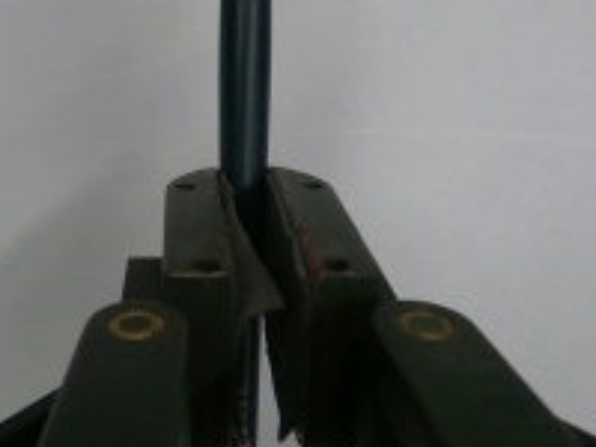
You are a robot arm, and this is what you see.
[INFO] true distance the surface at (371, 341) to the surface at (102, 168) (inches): 3.4
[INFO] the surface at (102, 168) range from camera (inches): 5.4
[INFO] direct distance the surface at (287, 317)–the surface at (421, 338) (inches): 0.7
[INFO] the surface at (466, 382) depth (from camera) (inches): 2.6
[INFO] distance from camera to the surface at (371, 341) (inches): 2.9
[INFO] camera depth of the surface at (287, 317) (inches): 3.3
